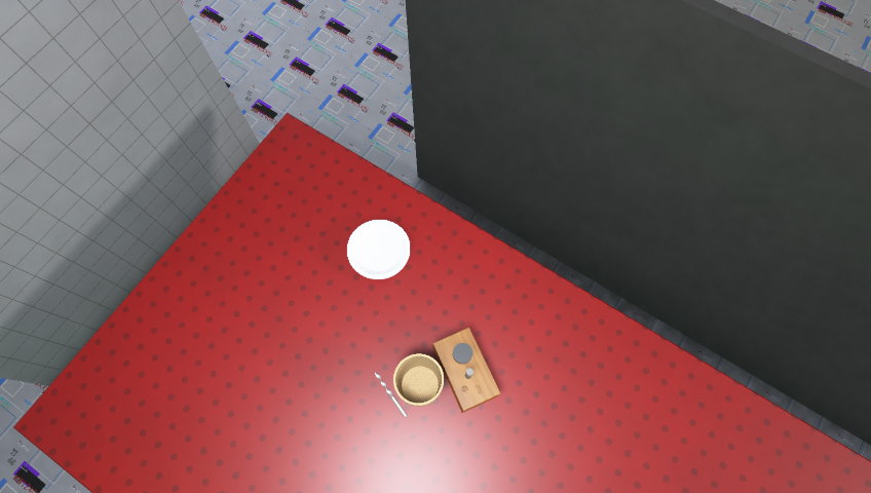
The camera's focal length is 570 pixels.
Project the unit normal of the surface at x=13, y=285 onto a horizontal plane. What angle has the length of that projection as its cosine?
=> 0°
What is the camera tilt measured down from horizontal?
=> 70°
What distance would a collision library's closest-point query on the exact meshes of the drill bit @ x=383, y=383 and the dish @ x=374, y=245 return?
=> 110 mm
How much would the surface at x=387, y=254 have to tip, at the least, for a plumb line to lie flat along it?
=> 90°
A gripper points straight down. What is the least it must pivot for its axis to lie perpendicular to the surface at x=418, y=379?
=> 0°
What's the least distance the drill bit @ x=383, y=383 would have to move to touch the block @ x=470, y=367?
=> 58 mm
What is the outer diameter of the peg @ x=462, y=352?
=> 23 mm
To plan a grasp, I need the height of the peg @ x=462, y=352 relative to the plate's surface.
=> 8 mm
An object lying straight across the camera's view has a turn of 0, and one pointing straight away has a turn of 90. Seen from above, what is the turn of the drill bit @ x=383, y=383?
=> 54°
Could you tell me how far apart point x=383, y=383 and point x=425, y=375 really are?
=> 50 mm
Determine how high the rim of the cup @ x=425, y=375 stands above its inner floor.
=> 51 mm
